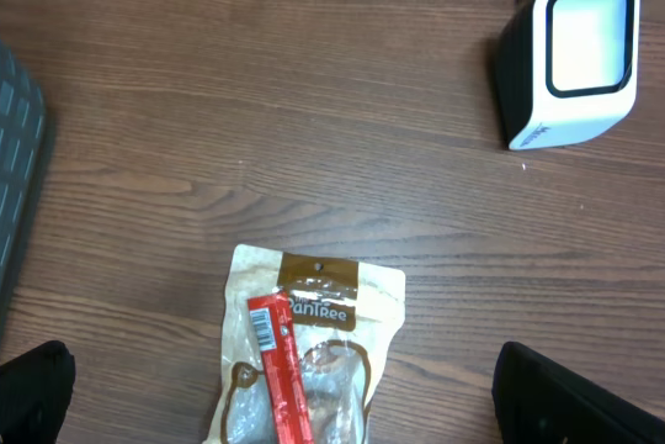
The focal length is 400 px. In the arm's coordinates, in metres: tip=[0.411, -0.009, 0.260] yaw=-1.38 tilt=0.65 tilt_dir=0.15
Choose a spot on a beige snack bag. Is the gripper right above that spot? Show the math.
Beige snack bag: pixel (346, 294)
Going straight down, the gripper lands at: (267, 321)
Offset right in the image ~ 0.068 m
Offset up in the image ~ 0.023 m
Image right, in the arm's axes = (cos(yaw), sin(yaw)) = (cos(-1.38), sin(-1.38)) = (0.190, -0.982)
Image up, in the arm's axes = (-sin(yaw), cos(yaw)) = (0.982, 0.190)
Move = offset right * image right + offset up * image up = 0.068 * (0.190, -0.982) + 0.023 * (0.982, 0.190) = (0.036, -0.062) m
Target = tip + move = (0.411, -0.009) + (0.036, -0.062) = (0.447, -0.071) m
Distance to move = sqrt(0.036**2 + (-0.062)**2) = 0.072 m
Lined up (within 0.02 m)? 0.072 >= 0.02, so no
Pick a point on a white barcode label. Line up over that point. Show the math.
White barcode label: pixel (259, 315)
Going straight down, the gripper lands at: (267, 321)
Offset right in the image ~ -0.007 m
Offset up in the image ~ 0.005 m
Image right, in the arm's axes = (cos(yaw), sin(yaw)) = (cos(-1.38), sin(-1.38)) = (0.190, -0.982)
Image up, in the arm's axes = (-sin(yaw), cos(yaw)) = (0.982, 0.190)
Move = offset right * image right + offset up * image up = -0.007 * (0.190, -0.982) + 0.005 * (0.982, 0.190) = (0.004, 0.008) m
Target = tip + move = (0.411, -0.009) + (0.004, 0.008) = (0.415, -0.001) m
Distance to move = sqrt(0.004**2 + 0.008**2) = 0.009 m
Lined up before moving (within 0.02 m)? 0.009 < 0.02, so yes
